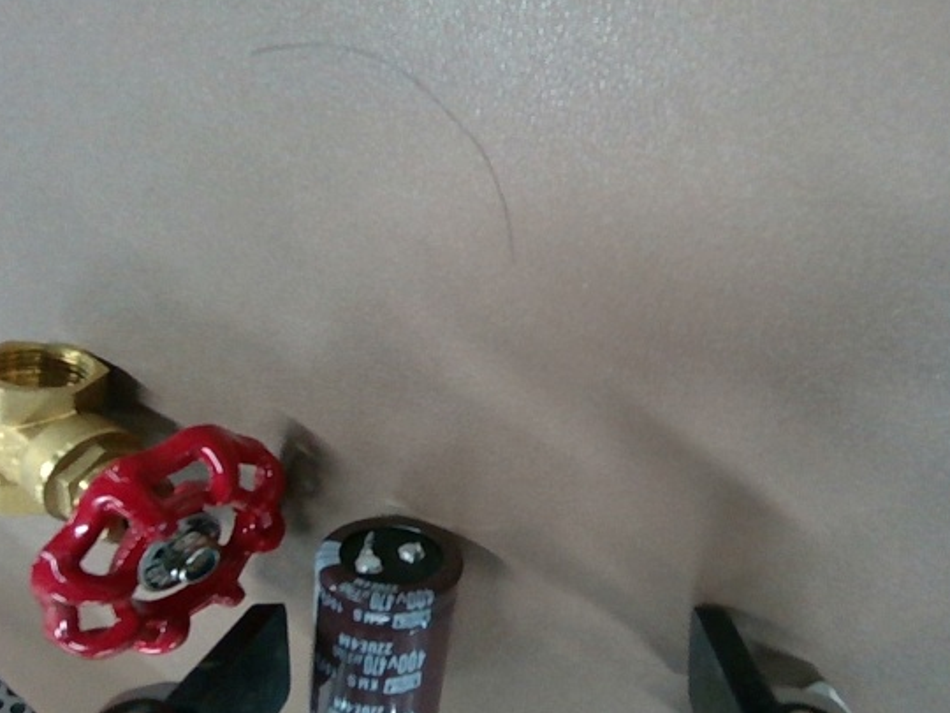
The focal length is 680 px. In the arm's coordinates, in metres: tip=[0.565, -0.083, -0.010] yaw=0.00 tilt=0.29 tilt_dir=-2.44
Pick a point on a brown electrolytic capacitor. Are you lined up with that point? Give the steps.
Brown electrolytic capacitor: at (387, 571)
Going straight down, the gripper lands at: (488, 644)
Error right in the picture ≈ -0.014 m
Error up in the picture ≈ 0.032 m
Picture right, in the arm's axes = (cos(yaw), sin(yaw)) = (cos(0.00), sin(0.00)) = (1.000, 0.000)
Picture up, in the arm's axes = (-sin(yaw), cos(yaw)) = (0.000, 1.000)
Move = error right × picture right + error up × picture up = -0.014 × (1.000, 0.000) + 0.032 × (0.000, 1.000) = (-0.014, 0.032) m
New position = tip + move = (0.565, -0.083) + (-0.014, 0.032) = (0.551, -0.051) m
Distance to move = √((-0.014)² + 0.032²) = 0.035 m
Lined up (within 0.02 m)? 0.035 ≥ 0.02, so no
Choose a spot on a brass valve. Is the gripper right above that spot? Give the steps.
Brass valve: at (39, 395)
Going straight down, the gripper lands at: (488, 644)
Error right in the picture ≈ -0.091 m
Error up in the picture ≈ 0.065 m
Picture right, in the arm's axes = (cos(yaw), sin(yaw)) = (cos(0.00), sin(0.00)) = (1.000, 0.000)
Picture up, in the arm's axes = (-sin(yaw), cos(yaw)) = (0.000, 1.000)
Move = error right × picture right + error up × picture up = -0.091 × (1.000, 0.000) + 0.065 × (0.000, 1.000) = (-0.091, 0.065) m
New position = tip + move = (0.565, -0.083) + (-0.091, 0.065) = (0.474, -0.018) m
Distance to move = √((-0.091)² + 0.065²) = 0.112 m
Lined up (within 0.02 m)? 0.112 ≥ 0.02, so no
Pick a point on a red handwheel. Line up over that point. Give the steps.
Red handwheel: at (171, 567)
Going straight down, the gripper lands at: (488, 644)
Error right in the picture ≈ -0.054 m
Error up in the picture ≈ 0.035 m
Picture right, in the arm's axes = (cos(yaw), sin(yaw)) = (cos(0.00), sin(0.00)) = (1.000, 0.000)
Picture up, in the arm's axes = (-sin(yaw), cos(yaw)) = (0.000, 1.000)
Move = error right × picture right + error up × picture up = -0.054 × (1.000, 0.000) + 0.035 × (0.000, 1.000) = (-0.054, 0.035) m
New position = tip + move = (0.565, -0.083) + (-0.054, 0.035) = (0.511, -0.048) m
Distance to move = √((-0.054)² + 0.035²) = 0.064 m
Lined up before moving (within 0.02 m)? 0.064 ≥ 0.02, so no
